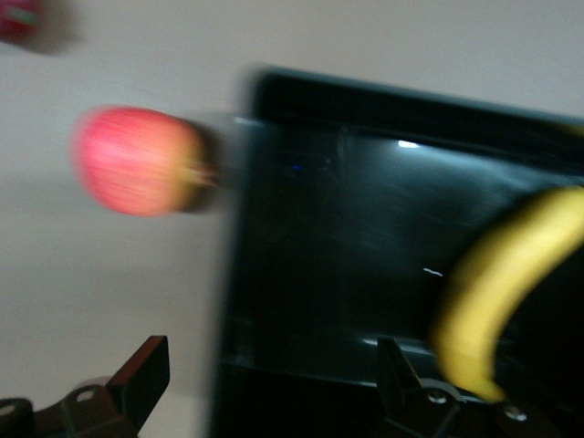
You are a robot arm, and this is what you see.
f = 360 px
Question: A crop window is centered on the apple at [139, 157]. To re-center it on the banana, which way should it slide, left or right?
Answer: right

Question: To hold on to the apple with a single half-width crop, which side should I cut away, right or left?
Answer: right

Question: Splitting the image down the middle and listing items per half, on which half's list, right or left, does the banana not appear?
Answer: left

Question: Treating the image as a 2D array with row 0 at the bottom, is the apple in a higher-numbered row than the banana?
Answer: yes

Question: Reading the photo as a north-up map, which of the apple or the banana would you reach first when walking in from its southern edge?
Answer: the banana

